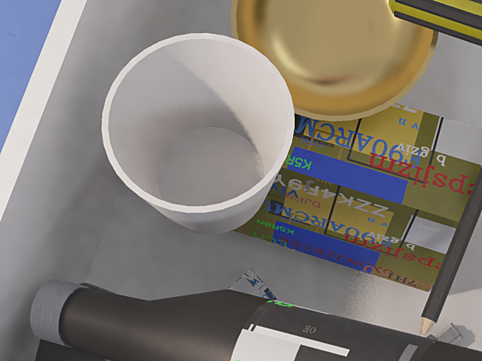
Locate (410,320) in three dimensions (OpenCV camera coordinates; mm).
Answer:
(107, 88, 662)

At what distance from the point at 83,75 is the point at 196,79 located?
0.189ft

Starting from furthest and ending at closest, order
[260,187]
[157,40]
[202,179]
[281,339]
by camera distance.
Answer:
[157,40] > [202,179] > [260,187] > [281,339]

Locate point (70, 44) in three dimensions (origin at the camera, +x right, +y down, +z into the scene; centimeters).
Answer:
(-7.8, -6.2, 48.2)

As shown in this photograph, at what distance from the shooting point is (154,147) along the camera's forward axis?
559mm

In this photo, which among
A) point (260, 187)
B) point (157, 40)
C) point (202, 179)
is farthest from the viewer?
point (157, 40)

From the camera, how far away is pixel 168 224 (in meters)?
0.680

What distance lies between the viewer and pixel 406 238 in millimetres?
601

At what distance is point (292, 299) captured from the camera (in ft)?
2.187

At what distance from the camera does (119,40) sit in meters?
0.568

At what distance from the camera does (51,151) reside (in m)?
0.505

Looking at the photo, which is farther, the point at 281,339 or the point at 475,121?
the point at 475,121

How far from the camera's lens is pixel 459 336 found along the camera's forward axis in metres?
0.649

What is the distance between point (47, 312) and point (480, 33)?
0.863 feet

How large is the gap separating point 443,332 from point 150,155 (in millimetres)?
224

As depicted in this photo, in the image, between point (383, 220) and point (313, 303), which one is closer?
point (383, 220)

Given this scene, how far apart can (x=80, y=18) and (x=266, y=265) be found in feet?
0.803

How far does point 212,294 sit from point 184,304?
0.042 feet

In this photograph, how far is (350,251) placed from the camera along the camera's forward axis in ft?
2.089

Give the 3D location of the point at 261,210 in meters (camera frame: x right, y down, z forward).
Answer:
(0.012, 0.018, 0.628)

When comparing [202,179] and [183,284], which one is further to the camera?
[183,284]

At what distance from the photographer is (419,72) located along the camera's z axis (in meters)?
0.579

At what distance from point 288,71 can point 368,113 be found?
5.5cm
